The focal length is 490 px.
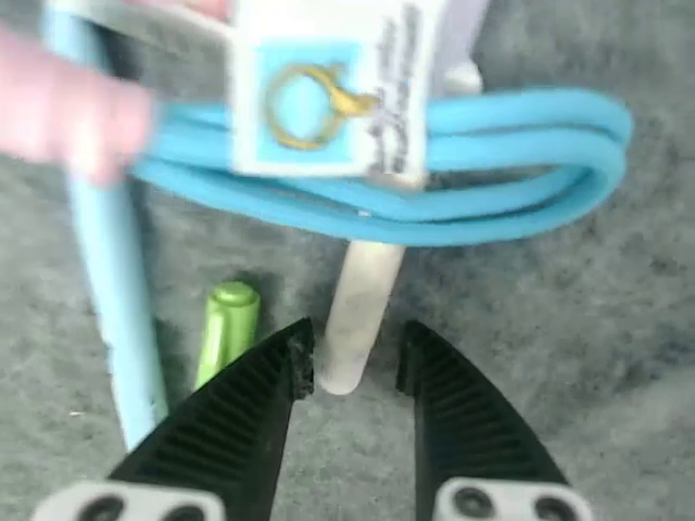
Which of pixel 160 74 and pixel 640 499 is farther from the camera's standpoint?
pixel 640 499

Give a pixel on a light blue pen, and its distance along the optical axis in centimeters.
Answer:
[109, 293], 11.6 centimeters

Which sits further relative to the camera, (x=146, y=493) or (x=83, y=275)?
(x=83, y=275)

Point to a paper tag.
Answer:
[326, 87]

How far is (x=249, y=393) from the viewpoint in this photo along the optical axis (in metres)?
0.102

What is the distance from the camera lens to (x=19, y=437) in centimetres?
13.5

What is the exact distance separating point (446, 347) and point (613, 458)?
6.8 cm

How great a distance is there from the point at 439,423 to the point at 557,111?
0.062 m

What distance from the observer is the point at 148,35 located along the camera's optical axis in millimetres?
101

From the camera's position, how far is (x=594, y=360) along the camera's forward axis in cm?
12.9

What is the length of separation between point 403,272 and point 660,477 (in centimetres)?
9.9

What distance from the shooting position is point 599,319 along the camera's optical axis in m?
0.125

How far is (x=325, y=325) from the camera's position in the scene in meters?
0.126

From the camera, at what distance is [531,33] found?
10.4 cm

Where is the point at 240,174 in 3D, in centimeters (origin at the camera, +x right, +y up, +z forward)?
(-2.3, 1.7, 9.8)

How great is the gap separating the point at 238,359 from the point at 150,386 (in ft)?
0.102

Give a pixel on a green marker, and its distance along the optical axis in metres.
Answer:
(222,325), 0.116 metres

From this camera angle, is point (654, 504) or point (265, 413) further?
point (654, 504)

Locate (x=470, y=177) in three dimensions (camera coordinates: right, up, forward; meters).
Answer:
(0.027, 0.020, 0.115)

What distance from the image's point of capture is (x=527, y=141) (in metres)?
0.089
